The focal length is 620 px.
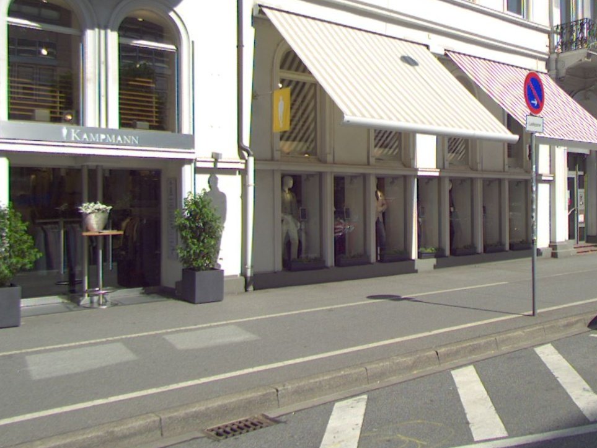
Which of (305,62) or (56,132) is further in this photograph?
(305,62)

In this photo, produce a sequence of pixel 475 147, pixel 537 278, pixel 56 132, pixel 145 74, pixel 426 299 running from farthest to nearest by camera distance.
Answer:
pixel 475 147 → pixel 537 278 → pixel 145 74 → pixel 426 299 → pixel 56 132

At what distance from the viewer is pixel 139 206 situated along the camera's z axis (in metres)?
16.2

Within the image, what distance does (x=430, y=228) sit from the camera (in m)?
14.7

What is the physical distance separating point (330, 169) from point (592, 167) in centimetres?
1129

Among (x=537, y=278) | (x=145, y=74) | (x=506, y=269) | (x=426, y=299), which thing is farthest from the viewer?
(x=506, y=269)

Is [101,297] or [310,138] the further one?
[310,138]

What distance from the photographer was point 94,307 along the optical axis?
9.54 meters

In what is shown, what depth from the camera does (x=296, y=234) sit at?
1235cm

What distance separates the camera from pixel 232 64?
10.8 metres

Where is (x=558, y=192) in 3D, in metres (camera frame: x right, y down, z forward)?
(7.37, -0.85, 16.78)

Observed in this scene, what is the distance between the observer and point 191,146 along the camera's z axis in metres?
10.3

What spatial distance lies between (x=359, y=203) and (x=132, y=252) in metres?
5.15

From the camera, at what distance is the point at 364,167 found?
12.6 metres

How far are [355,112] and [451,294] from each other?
3.40 metres

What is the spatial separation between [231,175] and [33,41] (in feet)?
20.1

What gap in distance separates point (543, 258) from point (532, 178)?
213cm

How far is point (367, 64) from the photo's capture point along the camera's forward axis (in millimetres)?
11196

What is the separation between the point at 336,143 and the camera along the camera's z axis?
1235cm

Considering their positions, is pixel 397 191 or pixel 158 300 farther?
pixel 397 191

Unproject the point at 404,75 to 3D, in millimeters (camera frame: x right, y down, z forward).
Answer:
(2065, -2774, 11691)

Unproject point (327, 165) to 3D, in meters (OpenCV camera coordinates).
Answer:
(0.58, -1.10, 12.07)

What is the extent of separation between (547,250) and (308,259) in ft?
26.7
